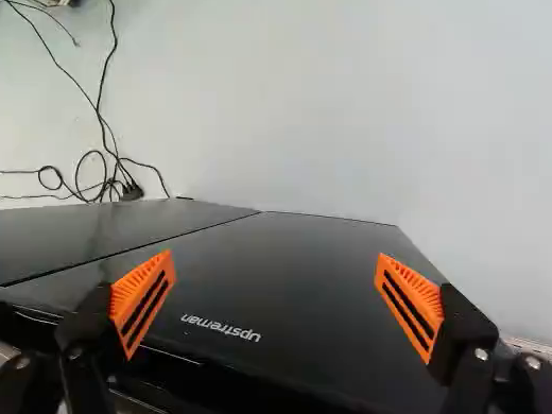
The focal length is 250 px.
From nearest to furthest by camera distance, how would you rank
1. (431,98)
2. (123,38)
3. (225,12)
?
(431,98), (225,12), (123,38)

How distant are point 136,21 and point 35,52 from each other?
0.713 m

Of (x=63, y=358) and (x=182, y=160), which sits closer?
(x=63, y=358)

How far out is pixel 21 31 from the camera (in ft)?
4.443

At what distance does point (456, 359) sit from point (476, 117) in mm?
889

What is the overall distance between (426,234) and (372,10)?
29.50 inches

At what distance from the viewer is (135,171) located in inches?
46.13

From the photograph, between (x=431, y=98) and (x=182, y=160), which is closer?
(x=431, y=98)

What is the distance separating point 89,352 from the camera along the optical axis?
4.09 inches

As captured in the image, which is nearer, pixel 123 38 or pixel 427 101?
pixel 427 101

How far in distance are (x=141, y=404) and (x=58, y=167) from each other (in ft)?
5.337

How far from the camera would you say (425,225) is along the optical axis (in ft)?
2.654

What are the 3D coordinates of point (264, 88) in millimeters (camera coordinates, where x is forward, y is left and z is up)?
(942, 40, 442)

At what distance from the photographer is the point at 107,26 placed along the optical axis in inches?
45.55

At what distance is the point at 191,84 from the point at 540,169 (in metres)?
1.222

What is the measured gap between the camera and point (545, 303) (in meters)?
0.722

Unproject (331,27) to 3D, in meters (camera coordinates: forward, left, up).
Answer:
(0.853, -0.191, 0.614)

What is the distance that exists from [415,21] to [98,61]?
135.1 centimetres

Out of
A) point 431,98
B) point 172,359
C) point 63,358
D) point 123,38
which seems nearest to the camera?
point 63,358

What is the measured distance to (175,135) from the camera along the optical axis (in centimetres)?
108.3

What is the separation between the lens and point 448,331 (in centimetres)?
11.1

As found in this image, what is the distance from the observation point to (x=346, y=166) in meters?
0.872

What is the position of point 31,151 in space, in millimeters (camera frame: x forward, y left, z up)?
(1396, 1360, 311)
